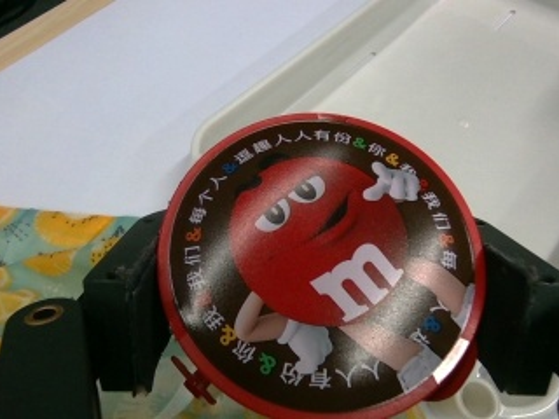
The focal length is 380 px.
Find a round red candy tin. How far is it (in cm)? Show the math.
Position in the image: (322, 271)
Edges: (159, 265), (483, 265)
Span in pixels = 483 - 159 = 324 px
Real span ≈ 6.5 cm
Distance = focal length × real span / span in pixels = 380 × 6.5 / 324 = 7.6 cm
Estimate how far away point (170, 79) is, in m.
0.29
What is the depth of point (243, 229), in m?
0.08
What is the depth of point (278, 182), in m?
0.08
